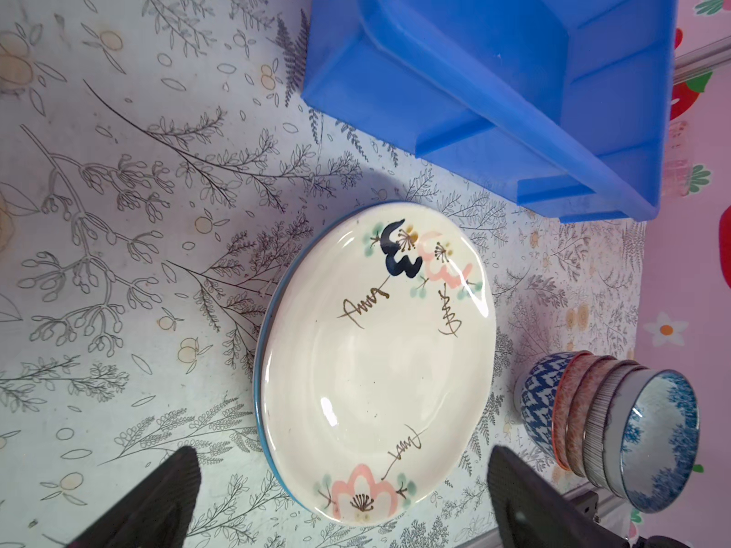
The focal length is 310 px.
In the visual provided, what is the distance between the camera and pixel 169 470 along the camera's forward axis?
77 millimetres

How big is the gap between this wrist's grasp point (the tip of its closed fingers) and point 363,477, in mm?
138

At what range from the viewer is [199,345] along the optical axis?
0.560ft

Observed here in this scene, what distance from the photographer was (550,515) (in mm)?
62

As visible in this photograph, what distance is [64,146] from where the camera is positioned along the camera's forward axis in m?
0.136

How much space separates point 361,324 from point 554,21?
0.422m

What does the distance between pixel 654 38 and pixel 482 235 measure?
10.28 inches

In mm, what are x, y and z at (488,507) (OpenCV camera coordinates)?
(137, 246, 345)

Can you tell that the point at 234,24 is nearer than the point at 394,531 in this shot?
Yes

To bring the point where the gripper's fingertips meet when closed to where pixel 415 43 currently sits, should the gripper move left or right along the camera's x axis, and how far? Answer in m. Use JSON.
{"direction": "right", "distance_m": 0.027}

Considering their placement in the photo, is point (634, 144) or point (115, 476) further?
point (634, 144)

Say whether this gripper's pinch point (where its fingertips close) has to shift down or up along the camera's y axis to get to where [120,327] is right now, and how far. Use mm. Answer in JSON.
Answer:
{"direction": "up", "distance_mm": 29}

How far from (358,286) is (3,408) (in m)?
0.182

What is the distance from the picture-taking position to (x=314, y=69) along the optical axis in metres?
0.187

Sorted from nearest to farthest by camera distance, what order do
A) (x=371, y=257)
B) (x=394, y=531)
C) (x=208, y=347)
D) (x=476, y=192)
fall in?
(x=208, y=347)
(x=371, y=257)
(x=394, y=531)
(x=476, y=192)

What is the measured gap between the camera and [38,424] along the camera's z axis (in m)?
0.130

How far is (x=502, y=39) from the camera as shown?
13.00 inches

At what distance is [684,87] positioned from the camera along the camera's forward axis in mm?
675

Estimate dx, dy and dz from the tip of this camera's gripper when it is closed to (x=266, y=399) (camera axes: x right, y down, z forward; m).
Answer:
(-0.044, 0.006, 0.060)

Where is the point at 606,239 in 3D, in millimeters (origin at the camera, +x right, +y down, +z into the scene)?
(378, -48, 515)

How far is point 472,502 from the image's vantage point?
328mm

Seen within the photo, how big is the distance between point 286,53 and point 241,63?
1.24 inches

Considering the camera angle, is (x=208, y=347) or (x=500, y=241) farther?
(x=500, y=241)

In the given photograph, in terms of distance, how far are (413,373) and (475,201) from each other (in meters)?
0.177

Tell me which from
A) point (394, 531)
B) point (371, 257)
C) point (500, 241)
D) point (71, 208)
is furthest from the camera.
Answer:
point (500, 241)

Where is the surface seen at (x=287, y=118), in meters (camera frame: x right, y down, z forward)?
(-0.052, -0.094, 0.201)

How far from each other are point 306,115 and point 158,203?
4.26 inches
